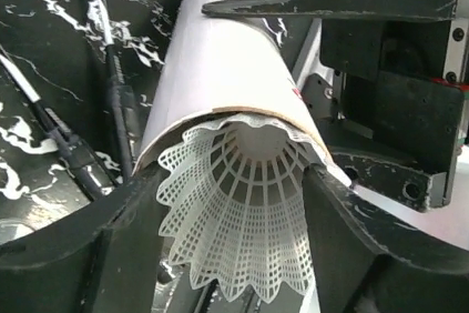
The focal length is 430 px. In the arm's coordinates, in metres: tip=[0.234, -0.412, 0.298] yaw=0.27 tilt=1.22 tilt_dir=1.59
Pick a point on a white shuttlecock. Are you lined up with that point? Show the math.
White shuttlecock: pixel (237, 228)
Going straight down, the gripper lands at: (206, 178)
Gap right in the image: about 0.014 m
Gap up in the image: about -0.018 m
Image right, in the arm's axes = (cos(yaw), sin(yaw)) = (cos(0.27), sin(0.27)) = (0.964, 0.267)
Image up, in the arm's axes = (-sin(yaw), cos(yaw)) = (-0.267, 0.964)
Move = gap right * image right + gap up * image up = 0.014 * (0.964, 0.267) + (-0.018) * (-0.267, 0.964) = (0.018, -0.014) m
Target = tip + move = (0.234, -0.412) + (0.018, -0.014) = (0.252, -0.426) m
Distance to move = sqrt(0.018^2 + (-0.014)^2) = 0.023 m
Lined up (within 0.02 m)? 0.023 >= 0.02, so no
